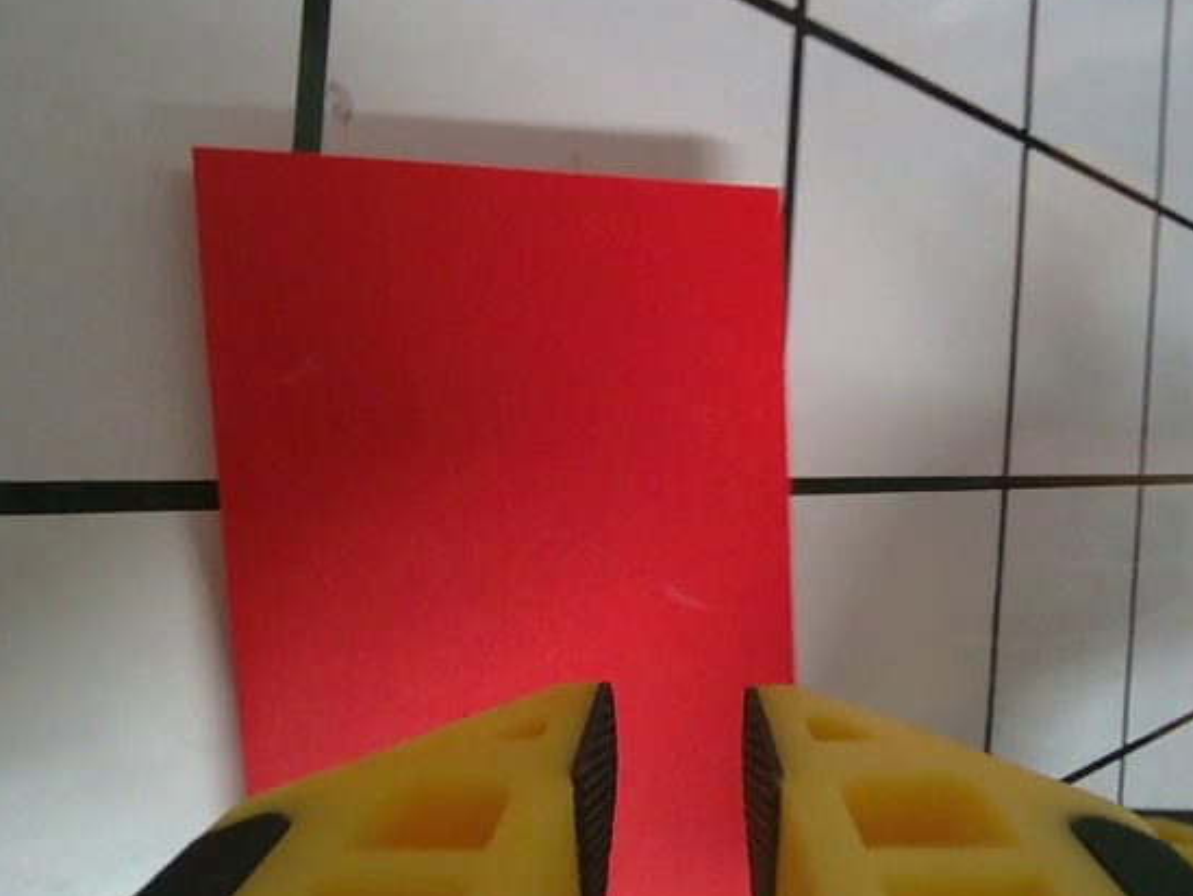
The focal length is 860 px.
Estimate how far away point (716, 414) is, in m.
0.15
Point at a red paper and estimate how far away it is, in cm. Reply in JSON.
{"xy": [500, 383], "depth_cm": 13.1}
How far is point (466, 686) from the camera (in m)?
0.13
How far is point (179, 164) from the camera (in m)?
0.11
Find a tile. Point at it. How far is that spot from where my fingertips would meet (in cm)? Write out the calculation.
Where the fingertips would meet: at (680, 723), depth: about 9.4 cm
Tile: at (900, 294), depth: about 21.2 cm
Ahead = object depth - fingertip depth = 21.2 - 9.4 = 11.8 cm
Right of the fingertips: about 5.6 cm
Down from the fingertips: about -6.2 cm
Straight-line distance = sqrt(ahead^2 + right^2 + down^2) = sqrt(11.8^2 + 5.6^2 + (-6.2)^2) = 14.5 cm
